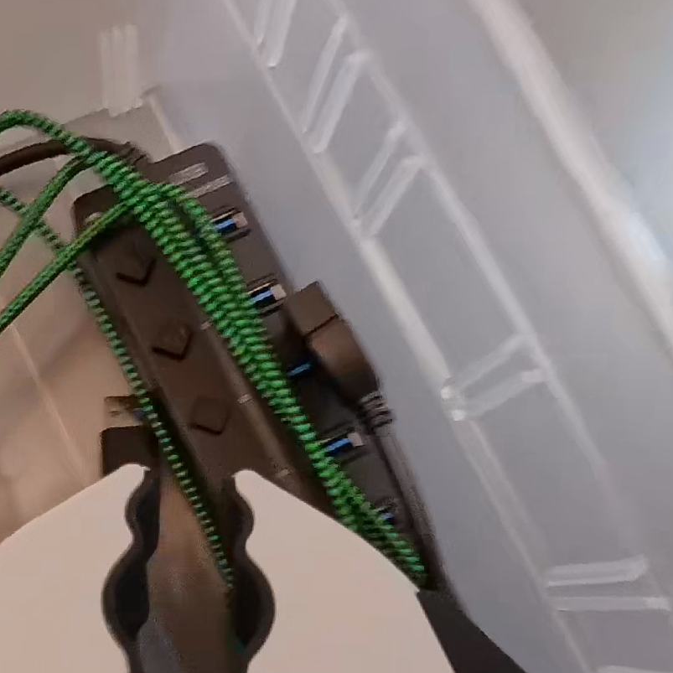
does the camera sit more than 200 millimeters from the bin at pixel [484, 255]
Write 1 for yes and 0 for no. Answer: 0
does the camera sit more than 100 millimeters from the spot at pixel [311, 395]
Write 1 for yes and 0 for no. Answer: 1
does the camera sit more than 80 millimeters from the spot at pixel [409, 381]
Write 1 for yes and 0 for no. Answer: 1
does the camera sit more than 71 millimeters from the spot at pixel [256, 432]
Write 1 for yes and 0 for no. Answer: 1
does the camera sit more than 200 millimeters from the spot at pixel [579, 191]
Write 1 for yes and 0 for no. Answer: 0
